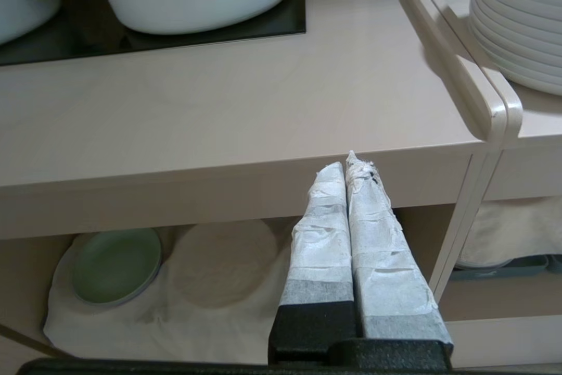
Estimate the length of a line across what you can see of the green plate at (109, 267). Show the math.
Actual span: about 19.3 cm
Edges: (73, 270), (160, 264)
Span in pixels = sqrt((160 - 73)^2 + (270 - 264)^2) = 87 px
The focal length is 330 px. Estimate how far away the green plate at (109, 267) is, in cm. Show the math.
Depth = focal length * actual span / span in pixels = 330 * 19.3 / 87 = 73.2 cm
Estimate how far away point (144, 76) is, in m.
0.416
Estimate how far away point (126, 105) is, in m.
0.374
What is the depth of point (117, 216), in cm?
34.7
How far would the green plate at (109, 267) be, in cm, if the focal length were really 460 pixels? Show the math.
Depth = focal length * actual span / span in pixels = 460 * 19.3 / 87 = 102.0 cm
